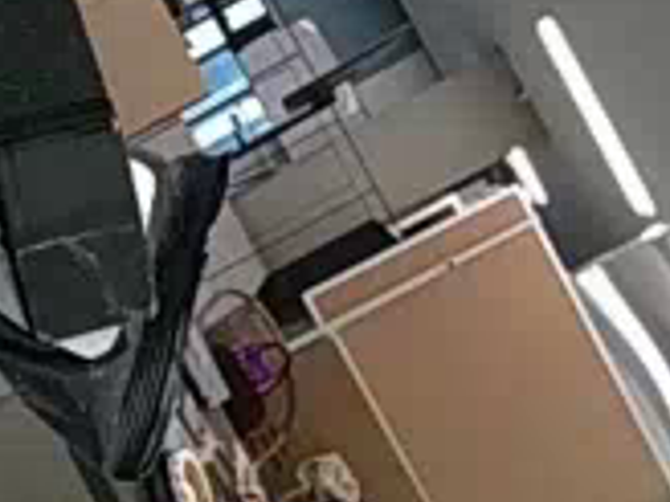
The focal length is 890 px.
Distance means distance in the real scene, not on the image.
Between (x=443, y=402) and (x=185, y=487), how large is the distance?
2475mm

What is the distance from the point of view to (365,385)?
3.645 metres

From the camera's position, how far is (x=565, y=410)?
11.962 feet

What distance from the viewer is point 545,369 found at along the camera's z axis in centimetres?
365.3

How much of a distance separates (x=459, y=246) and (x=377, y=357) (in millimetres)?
554

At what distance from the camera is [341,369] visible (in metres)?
3.656

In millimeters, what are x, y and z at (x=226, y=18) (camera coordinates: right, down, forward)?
(-647, -1377, 5167)

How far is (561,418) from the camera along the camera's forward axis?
3644mm

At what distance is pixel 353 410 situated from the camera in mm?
3650

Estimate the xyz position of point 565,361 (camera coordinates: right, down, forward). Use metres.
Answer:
(0.889, 0.432, 3.654)

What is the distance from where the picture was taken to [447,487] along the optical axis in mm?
3631

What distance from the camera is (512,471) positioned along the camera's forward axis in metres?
3.637

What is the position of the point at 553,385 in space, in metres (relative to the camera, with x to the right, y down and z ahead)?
(0.841, 0.528, 3.649)

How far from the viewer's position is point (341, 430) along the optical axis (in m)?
3.648
